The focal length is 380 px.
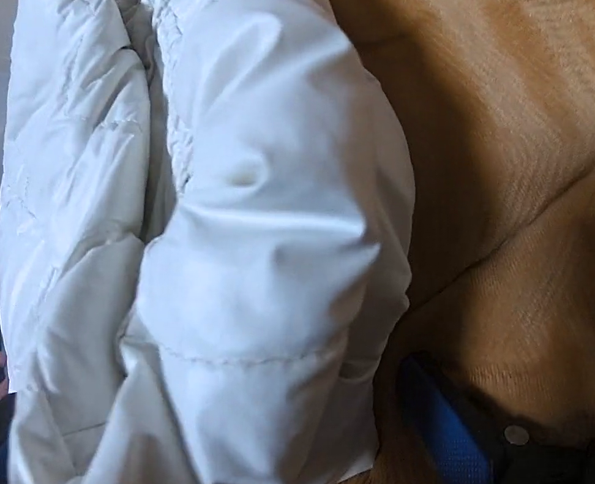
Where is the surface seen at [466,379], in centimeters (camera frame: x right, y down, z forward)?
(5.2, 4.0, 9.9)

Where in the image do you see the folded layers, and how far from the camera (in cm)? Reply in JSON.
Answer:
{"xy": [242, 208], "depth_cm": 6.4}

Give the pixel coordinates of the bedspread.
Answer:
[548,86]

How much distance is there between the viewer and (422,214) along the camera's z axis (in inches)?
4.64

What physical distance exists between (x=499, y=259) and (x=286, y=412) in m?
0.078

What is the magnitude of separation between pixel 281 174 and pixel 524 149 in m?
0.083

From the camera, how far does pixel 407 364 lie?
0.107 m

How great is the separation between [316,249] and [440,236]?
6.7 centimetres

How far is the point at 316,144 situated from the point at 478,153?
7.1 cm

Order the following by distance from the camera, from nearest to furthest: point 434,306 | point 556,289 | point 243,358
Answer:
point 243,358, point 556,289, point 434,306

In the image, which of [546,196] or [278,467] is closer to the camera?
[278,467]

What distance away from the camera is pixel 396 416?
0.361 ft

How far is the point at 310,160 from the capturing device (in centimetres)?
6.2

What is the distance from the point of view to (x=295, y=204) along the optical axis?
0.062 meters

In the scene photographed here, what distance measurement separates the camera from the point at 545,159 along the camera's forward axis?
3.68 inches

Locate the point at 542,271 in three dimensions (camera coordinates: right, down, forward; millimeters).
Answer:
(71, 8, 92)

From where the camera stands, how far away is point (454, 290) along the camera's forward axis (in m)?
0.109

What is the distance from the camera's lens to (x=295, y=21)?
0.229ft

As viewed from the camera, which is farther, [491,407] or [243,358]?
[491,407]
